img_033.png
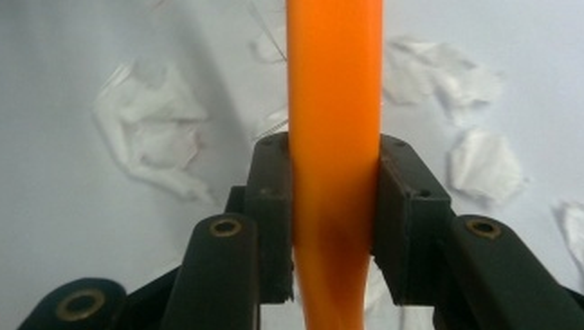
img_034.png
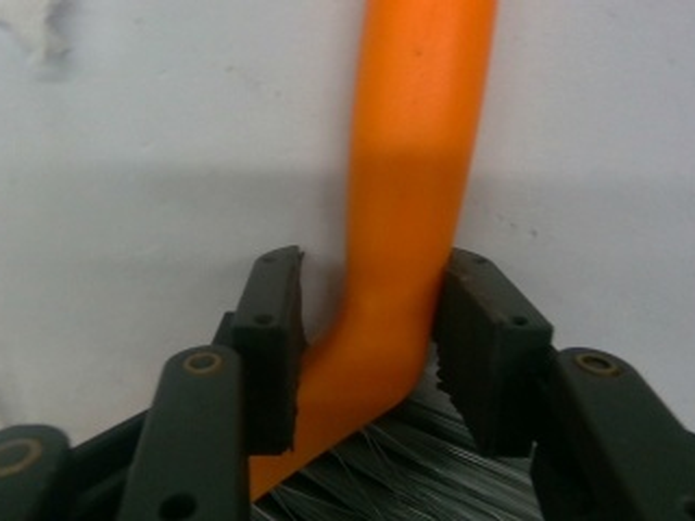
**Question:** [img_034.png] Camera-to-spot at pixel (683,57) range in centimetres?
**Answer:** about 10.2 centimeters

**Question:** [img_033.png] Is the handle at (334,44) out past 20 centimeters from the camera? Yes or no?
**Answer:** no

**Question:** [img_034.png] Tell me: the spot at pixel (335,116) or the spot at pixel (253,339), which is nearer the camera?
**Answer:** the spot at pixel (253,339)

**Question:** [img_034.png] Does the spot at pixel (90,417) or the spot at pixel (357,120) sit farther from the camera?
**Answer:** the spot at pixel (90,417)

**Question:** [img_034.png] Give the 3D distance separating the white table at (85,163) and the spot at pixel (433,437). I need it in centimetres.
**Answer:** about 9.6 centimeters

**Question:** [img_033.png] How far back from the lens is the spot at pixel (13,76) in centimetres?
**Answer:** about 22.7 centimeters

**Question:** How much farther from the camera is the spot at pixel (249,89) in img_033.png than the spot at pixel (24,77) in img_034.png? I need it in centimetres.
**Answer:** 14.7 centimeters

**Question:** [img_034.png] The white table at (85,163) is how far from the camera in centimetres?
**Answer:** about 10.1 centimeters

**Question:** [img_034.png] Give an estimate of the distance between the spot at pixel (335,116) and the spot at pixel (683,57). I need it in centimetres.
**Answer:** about 7.4 centimeters

